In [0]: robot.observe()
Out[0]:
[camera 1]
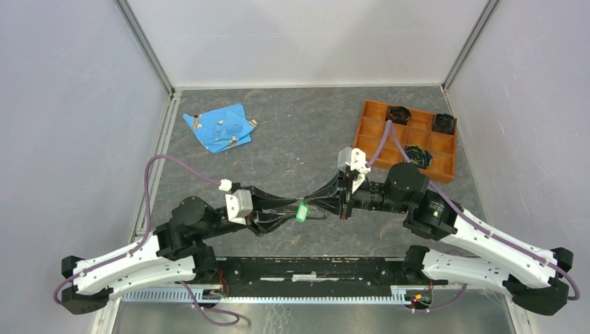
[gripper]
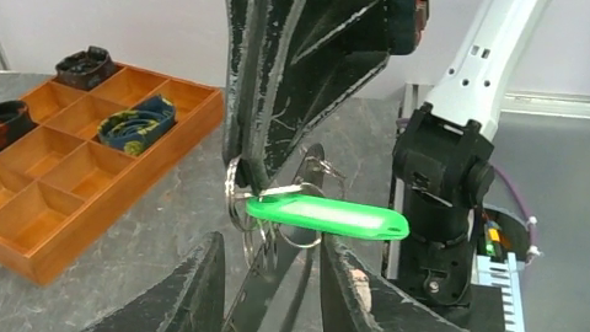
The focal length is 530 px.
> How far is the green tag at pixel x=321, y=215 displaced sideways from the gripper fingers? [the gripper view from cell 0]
right by 14 mm
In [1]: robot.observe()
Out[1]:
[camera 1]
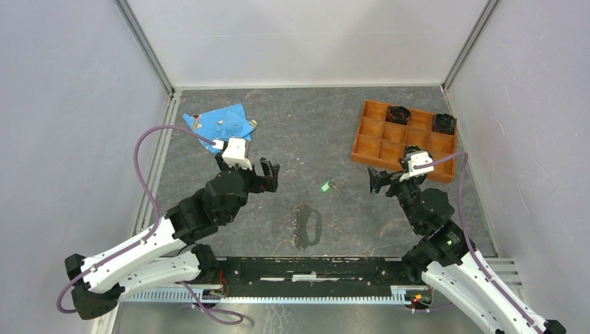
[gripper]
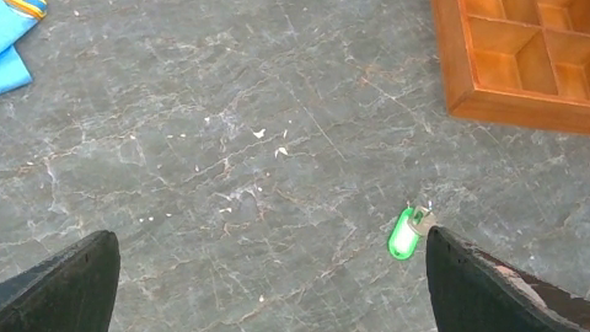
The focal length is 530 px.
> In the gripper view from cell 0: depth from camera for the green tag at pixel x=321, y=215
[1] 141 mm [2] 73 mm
[1] 141 mm
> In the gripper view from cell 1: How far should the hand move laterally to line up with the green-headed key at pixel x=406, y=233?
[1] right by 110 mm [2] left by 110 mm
[1] right by 110 mm
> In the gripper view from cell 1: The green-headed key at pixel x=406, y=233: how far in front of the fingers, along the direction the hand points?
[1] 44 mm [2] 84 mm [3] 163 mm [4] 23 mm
[3] 163 mm
